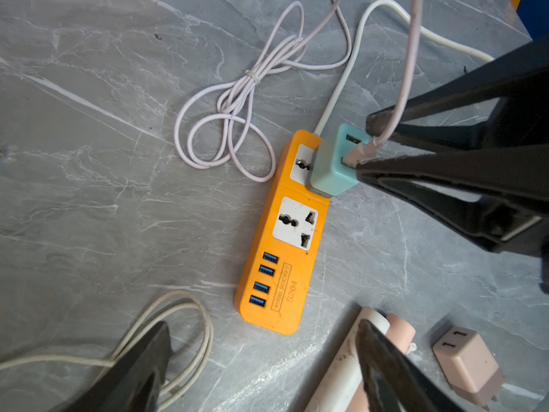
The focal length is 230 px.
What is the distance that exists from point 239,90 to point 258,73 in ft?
0.10

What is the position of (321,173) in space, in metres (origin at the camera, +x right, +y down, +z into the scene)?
(0.035, -0.023, 0.178)

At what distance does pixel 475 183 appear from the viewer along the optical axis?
0.328ft

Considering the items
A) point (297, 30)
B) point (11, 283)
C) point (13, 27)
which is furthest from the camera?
point (297, 30)

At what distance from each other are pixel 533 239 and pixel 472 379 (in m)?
0.18

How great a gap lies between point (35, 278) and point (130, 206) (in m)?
0.08

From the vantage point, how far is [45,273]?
0.533ft

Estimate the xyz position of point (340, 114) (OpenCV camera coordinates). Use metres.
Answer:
(0.074, -0.097, 0.265)

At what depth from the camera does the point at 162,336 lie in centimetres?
8.7

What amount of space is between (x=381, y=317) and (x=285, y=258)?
3.97 inches

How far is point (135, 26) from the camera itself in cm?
21.7

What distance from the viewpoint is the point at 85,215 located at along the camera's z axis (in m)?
0.18

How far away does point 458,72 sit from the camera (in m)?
0.34

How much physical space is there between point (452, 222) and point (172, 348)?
0.671 ft

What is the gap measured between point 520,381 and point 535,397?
0.02m

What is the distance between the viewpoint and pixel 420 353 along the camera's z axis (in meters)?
0.24

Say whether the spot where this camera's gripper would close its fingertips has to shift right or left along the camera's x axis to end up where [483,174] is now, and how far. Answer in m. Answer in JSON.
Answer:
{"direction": "right", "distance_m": 0.090}

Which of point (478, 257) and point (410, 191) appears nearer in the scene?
point (410, 191)

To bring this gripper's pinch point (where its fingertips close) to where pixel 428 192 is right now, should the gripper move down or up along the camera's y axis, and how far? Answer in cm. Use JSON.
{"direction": "up", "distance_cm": 5.6}

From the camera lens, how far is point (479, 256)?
28.0 cm

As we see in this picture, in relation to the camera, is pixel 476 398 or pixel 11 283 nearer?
pixel 11 283

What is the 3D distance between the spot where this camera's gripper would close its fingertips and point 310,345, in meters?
0.13

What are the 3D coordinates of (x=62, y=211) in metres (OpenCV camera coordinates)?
(-0.165, 0.004, 0.172)

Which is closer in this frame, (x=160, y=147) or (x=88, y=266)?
(x=88, y=266)

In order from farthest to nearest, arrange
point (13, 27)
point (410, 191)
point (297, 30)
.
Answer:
point (297, 30) → point (13, 27) → point (410, 191)

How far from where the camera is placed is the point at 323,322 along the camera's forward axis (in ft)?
0.70

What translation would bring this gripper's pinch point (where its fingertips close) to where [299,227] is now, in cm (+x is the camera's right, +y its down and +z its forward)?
(2.4, -3.2, 9.7)
